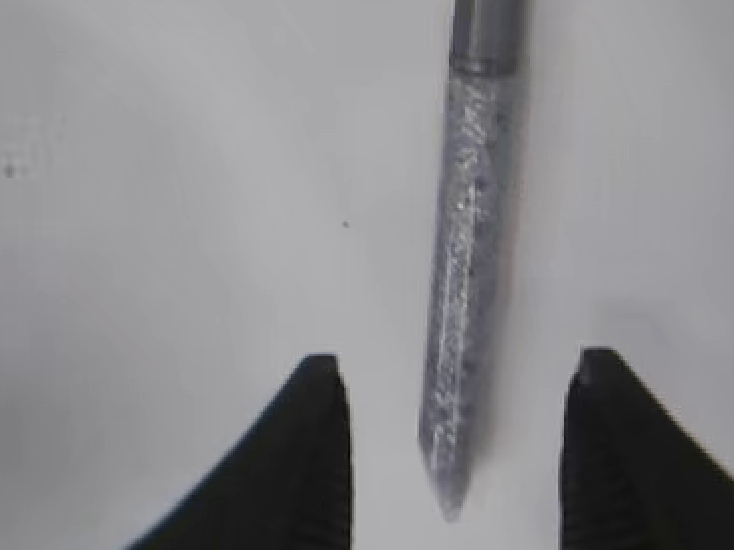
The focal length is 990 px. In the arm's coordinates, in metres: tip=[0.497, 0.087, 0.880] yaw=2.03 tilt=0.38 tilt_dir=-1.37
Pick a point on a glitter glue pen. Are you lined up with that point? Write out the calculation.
Glitter glue pen: at (472, 211)
Where the gripper would land: (600, 161)
Offset right in the image ≈ -0.023 m
Offset up in the image ≈ -0.010 m
Image right, in the arm's axes = (cos(yaw), sin(yaw)) = (cos(2.03), sin(2.03)) = (-0.443, 0.896)
Image up, in the arm's axes = (-sin(yaw), cos(yaw)) = (-0.896, -0.443)
Move = offset right × image right + offset up × image up = -0.023 × (-0.443, 0.896) + (-0.010) × (-0.896, -0.443) = (0.019, -0.016) m
Goal = tip + move = (0.497, 0.087) + (0.019, -0.016) = (0.516, 0.071) m
Length of the move = √(0.019² + (-0.016)²) = 0.025 m
Lined up (within 0.02 m)? 0.025 ≥ 0.02, so no
